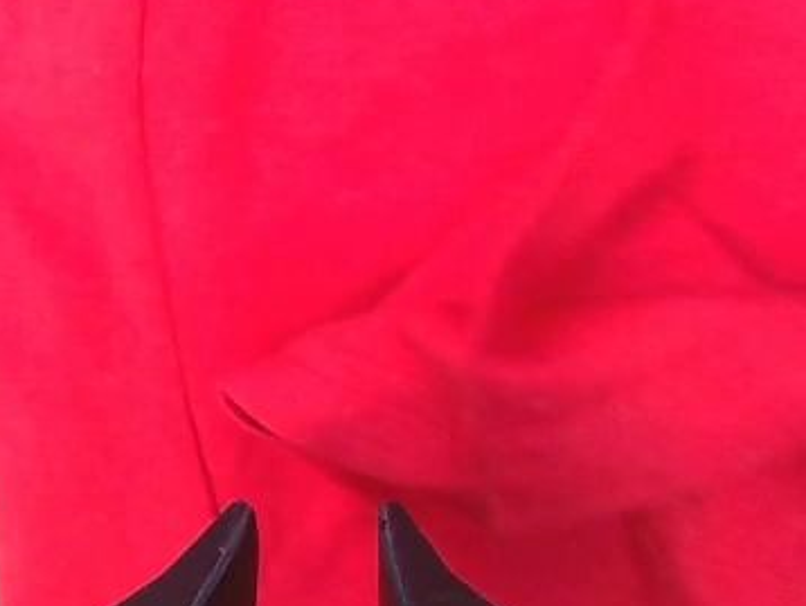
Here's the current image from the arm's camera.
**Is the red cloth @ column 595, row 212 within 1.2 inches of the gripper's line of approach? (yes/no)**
No

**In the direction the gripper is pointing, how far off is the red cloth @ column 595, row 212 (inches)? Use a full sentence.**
Only counting the approach direction, the red cloth @ column 595, row 212 is forward of the fingertip plane by 2.2 inches.

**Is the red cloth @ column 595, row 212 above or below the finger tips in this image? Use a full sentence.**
The red cloth @ column 595, row 212 appears above the finger tips in the image.

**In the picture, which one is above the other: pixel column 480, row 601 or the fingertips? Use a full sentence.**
The fingertips appear above pixel column 480, row 601 in the picture.

